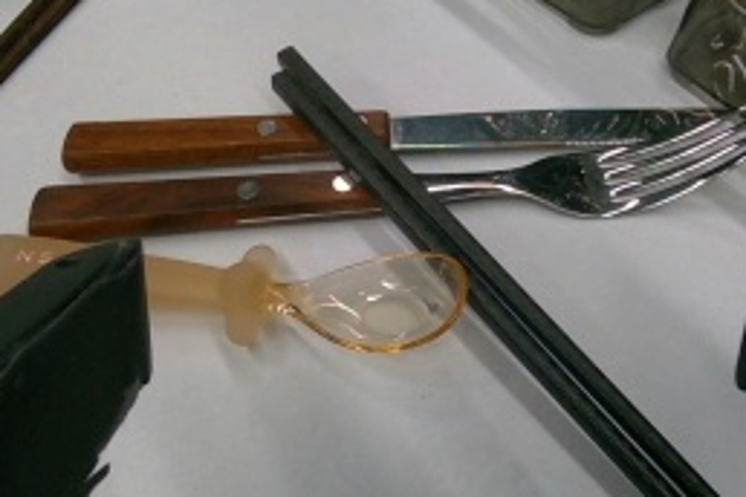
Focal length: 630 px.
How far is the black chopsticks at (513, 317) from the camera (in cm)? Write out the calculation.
Real span: about 1.2 cm
Edges: (496, 334), (531, 300)
Span in pixels = sqrt((531 - 496)^2 + (334 - 300)^2) = 49 px
Distance = focal length * real span / span in pixels = 630 * 1.2 / 49 = 15.4 cm
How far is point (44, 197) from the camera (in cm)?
17.2
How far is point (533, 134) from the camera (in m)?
0.190
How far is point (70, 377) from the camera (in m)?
0.067
